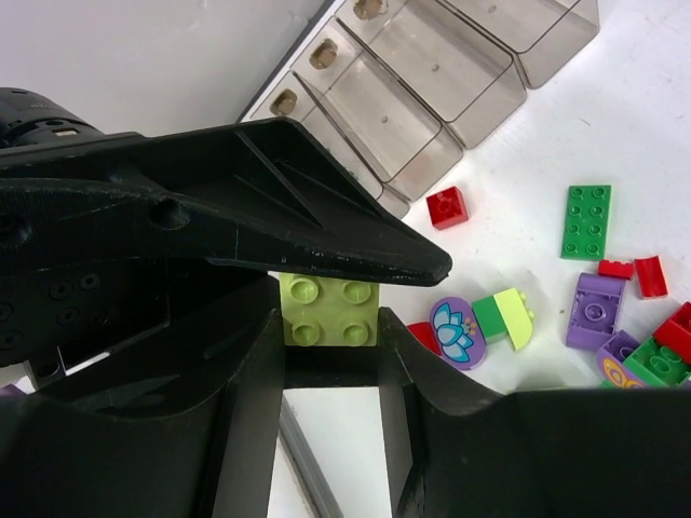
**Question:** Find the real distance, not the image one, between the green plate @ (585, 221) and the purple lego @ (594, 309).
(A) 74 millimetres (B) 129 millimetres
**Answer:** A

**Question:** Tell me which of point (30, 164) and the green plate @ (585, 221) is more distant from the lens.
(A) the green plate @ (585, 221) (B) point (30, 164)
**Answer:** A

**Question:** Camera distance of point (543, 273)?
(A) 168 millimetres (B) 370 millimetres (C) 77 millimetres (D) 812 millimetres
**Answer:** B

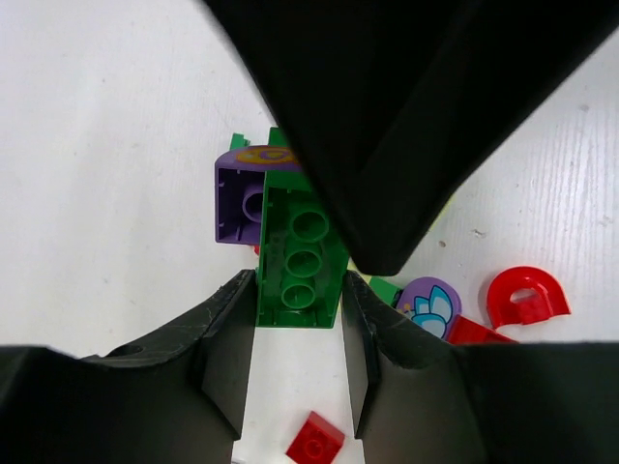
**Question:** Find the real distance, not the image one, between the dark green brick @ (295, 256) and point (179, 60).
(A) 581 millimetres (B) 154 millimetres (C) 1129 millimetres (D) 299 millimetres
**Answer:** D

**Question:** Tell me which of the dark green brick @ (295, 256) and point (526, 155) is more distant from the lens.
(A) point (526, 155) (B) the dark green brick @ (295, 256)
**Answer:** A

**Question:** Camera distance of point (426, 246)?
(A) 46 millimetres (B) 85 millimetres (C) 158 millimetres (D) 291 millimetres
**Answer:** D

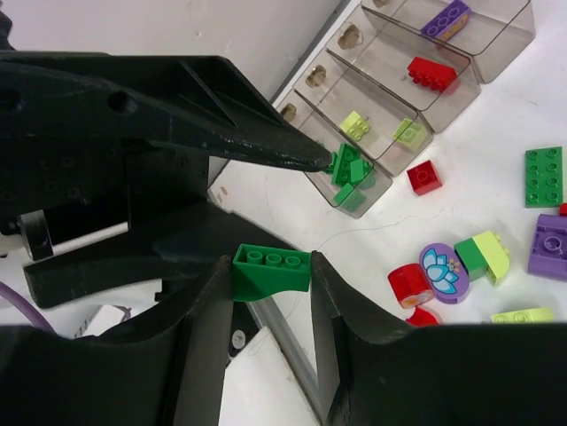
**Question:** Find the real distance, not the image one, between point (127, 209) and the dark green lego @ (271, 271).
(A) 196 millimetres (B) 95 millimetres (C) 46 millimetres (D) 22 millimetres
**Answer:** B

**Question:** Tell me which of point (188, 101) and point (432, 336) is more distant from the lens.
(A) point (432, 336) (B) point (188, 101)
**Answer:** B

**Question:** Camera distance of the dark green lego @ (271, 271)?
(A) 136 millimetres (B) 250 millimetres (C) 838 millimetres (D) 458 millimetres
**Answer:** A

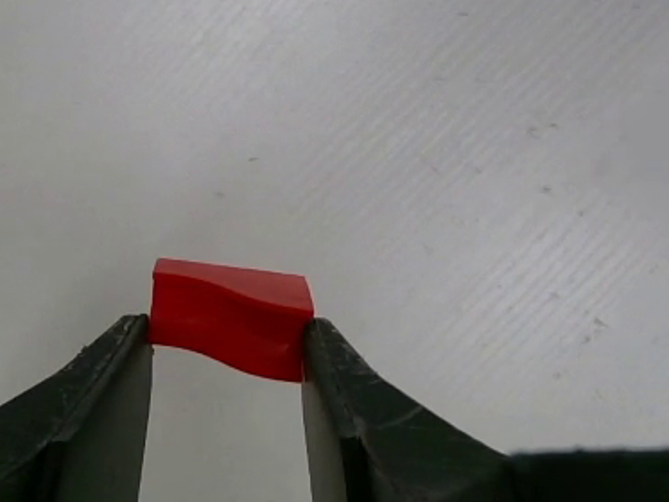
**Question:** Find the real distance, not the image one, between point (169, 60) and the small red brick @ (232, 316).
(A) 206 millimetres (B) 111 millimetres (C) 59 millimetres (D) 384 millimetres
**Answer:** B

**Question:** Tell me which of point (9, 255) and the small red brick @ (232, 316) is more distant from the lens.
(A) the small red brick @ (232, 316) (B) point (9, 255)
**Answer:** B

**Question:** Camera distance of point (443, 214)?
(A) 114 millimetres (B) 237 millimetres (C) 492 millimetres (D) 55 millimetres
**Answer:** B

